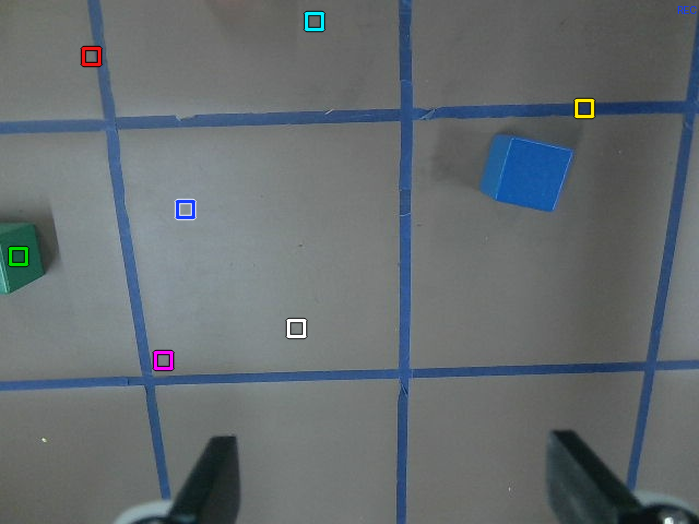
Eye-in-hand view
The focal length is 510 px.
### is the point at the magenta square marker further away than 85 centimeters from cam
No.

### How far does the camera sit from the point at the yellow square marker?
Around 42.0 centimeters.

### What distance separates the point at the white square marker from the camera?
Around 47.4 centimeters.

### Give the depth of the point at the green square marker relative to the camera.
Around 42.3 centimeters.

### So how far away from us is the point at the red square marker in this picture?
Around 40.6 centimeters.

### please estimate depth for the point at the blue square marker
Around 44.2 centimeters.

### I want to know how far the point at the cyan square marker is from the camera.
Around 40.0 centimeters.

